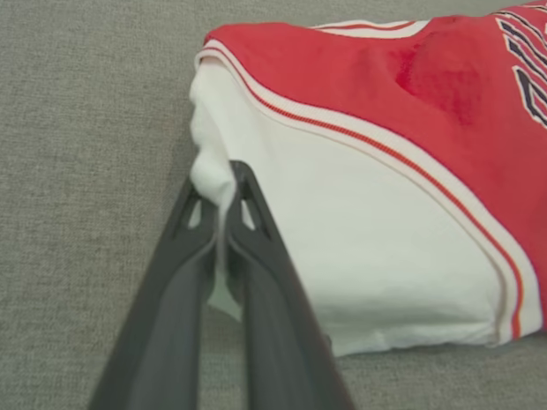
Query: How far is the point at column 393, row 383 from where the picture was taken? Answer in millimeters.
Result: 171
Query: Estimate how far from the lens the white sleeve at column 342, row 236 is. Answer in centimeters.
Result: 14.2
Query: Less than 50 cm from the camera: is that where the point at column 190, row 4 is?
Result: Yes.
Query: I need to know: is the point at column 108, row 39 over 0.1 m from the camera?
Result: Yes.
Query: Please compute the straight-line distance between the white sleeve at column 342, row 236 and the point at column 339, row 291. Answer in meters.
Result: 0.017
